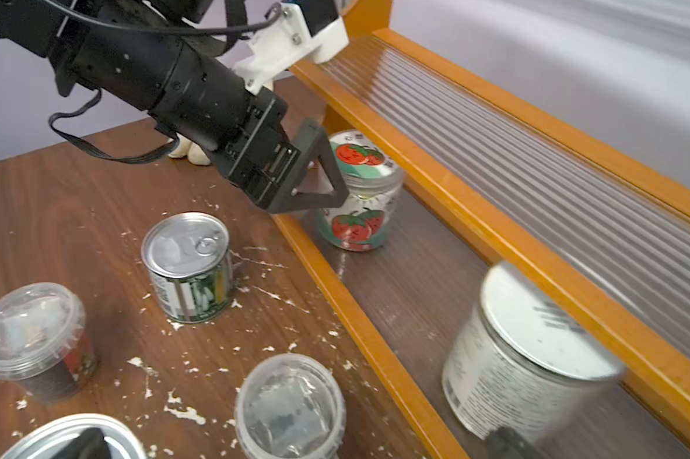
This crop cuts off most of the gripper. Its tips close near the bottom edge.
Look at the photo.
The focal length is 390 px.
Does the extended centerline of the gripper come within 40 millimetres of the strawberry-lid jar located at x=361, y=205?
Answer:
no
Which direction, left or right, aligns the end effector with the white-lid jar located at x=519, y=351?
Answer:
right
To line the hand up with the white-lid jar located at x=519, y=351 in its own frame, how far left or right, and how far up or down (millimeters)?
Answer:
right by 124 millimetres / down by 66 millimetres
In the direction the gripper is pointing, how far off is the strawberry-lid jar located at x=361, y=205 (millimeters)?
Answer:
279 millimetres
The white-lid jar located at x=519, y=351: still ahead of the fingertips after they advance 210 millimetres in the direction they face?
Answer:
no
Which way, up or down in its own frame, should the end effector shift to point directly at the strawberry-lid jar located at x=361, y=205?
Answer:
down
